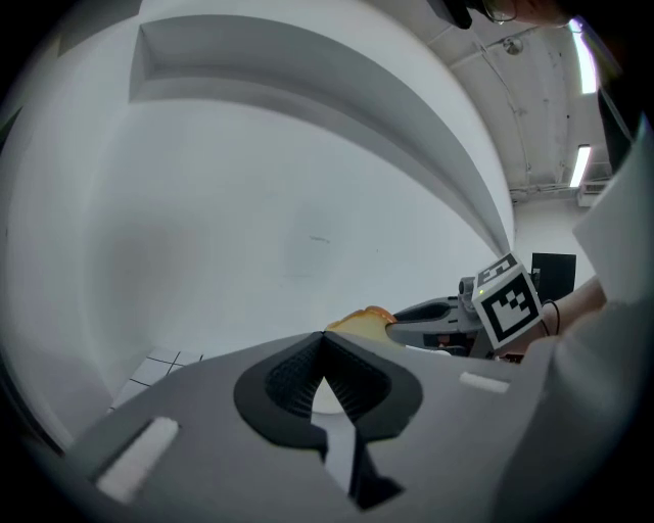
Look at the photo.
**Question:** What's the z-distance of the point at x=288, y=208 from the camera? No need to be exact.
**Answer:** 31 centimeters

**Question:** what's the real distance the point at x=200, y=302 to the point at x=246, y=160
No need to be exact.
**Answer:** 30 centimeters

**Question:** what is distance between the point at x=420, y=245 and the point at x=409, y=183
No need to be exact.
**Answer:** 23 centimeters

**Question:** Can you tell if the point at x=246, y=160 is more than 20 centimeters away from the camera?
**Answer:** Yes

